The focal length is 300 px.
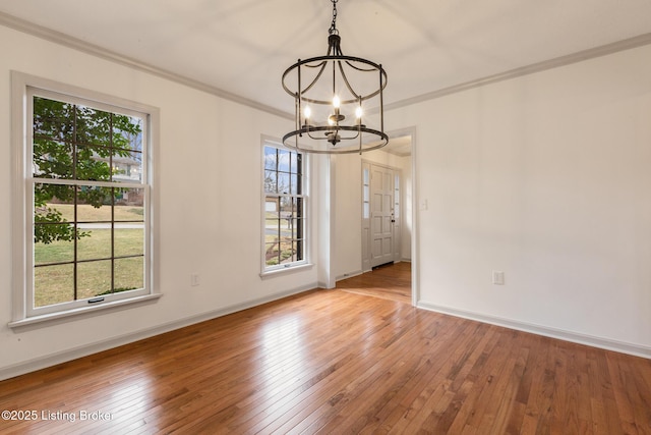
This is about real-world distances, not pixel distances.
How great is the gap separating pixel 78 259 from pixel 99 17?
1.90 metres

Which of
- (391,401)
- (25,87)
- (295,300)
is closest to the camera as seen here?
(391,401)

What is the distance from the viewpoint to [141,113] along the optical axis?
294cm

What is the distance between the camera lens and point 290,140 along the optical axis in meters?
4.58

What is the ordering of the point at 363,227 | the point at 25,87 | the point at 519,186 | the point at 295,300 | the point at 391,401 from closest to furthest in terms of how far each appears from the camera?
the point at 391,401 → the point at 25,87 → the point at 519,186 → the point at 295,300 → the point at 363,227

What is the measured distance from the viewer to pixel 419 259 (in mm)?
3754

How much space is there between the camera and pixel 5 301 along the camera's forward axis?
222 cm

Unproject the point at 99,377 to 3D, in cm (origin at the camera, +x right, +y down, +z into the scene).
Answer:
(-166, 117, 223)

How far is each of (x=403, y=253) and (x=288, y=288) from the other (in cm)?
389

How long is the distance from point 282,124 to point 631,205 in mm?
3754

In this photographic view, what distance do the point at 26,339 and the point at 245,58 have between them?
289 centimetres

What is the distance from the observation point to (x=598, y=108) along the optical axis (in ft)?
8.79

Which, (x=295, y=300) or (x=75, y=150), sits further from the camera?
(x=295, y=300)

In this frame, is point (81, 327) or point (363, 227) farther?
point (363, 227)

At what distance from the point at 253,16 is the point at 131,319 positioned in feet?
9.18

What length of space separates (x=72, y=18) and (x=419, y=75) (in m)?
3.01

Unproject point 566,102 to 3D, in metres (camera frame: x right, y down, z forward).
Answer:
(2.23, -1.07, 2.82)

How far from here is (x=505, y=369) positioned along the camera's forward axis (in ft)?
7.66

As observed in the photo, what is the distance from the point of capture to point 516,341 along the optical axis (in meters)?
2.82

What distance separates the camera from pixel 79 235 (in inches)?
102

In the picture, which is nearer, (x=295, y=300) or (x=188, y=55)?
(x=188, y=55)

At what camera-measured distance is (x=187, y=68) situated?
3020 mm

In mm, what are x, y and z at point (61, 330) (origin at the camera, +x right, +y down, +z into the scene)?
(-2114, 904, 2441)
